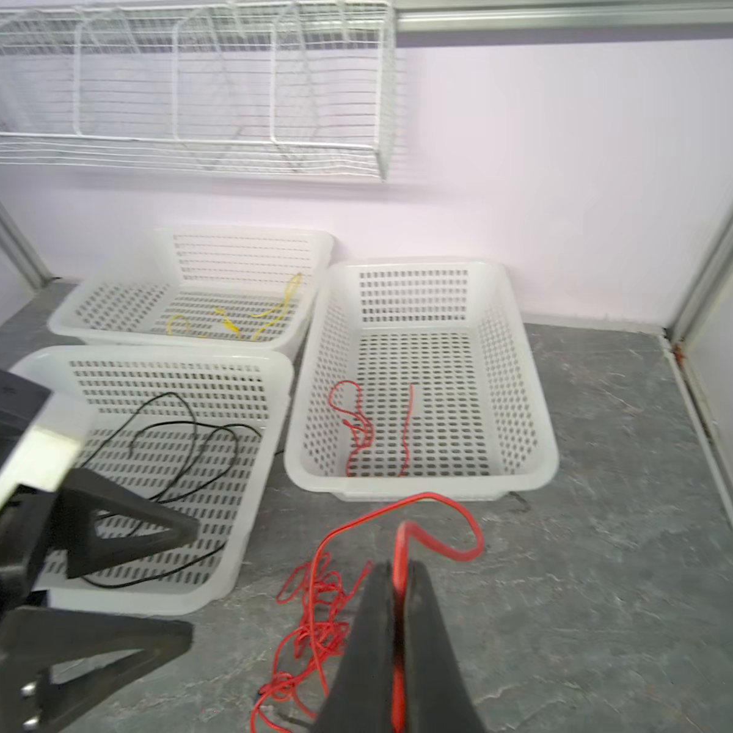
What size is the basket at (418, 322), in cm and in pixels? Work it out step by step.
Actual size ≈ 26.4 cm
Edges: (300, 379), (538, 379)
Size in the image = 538 - 300 = 238 px
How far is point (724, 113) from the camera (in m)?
0.47
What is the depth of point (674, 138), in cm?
50.0
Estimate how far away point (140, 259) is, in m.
0.69
